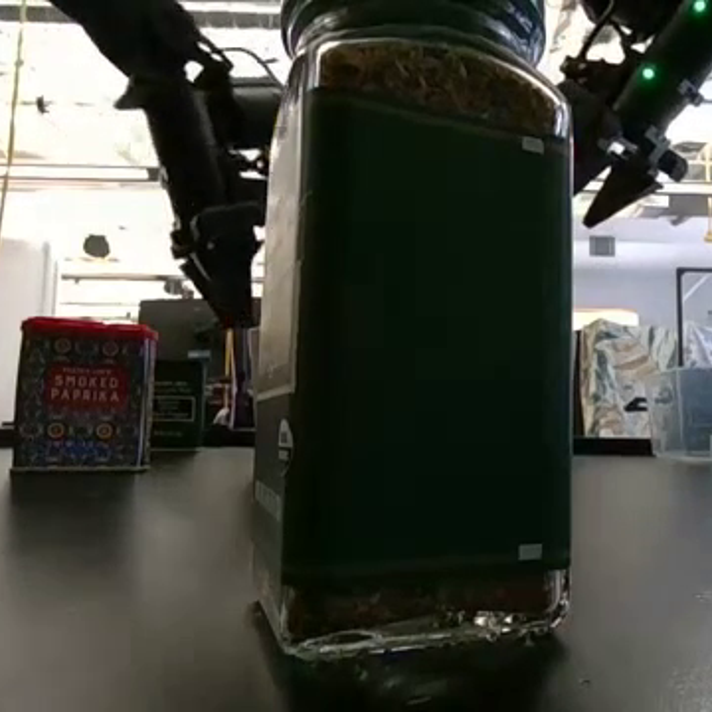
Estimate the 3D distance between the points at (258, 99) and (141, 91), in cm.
9.9
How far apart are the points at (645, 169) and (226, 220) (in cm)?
37.9
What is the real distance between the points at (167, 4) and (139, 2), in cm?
2.1
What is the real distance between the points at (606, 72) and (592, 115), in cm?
9.9
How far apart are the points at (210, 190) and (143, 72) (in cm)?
11.6
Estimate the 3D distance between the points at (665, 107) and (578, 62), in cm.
8.5
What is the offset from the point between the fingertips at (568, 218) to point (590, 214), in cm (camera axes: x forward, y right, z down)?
2.4, 2.6, -0.9
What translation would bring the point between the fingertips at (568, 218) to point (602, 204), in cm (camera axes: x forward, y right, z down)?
1.7, 3.6, -1.7
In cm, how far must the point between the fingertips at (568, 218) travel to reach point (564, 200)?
4.4
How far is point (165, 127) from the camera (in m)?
0.545
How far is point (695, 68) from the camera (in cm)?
51.8
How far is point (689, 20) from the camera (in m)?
0.507
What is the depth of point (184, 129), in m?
0.545
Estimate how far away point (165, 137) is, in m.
0.547
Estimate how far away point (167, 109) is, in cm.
54.2
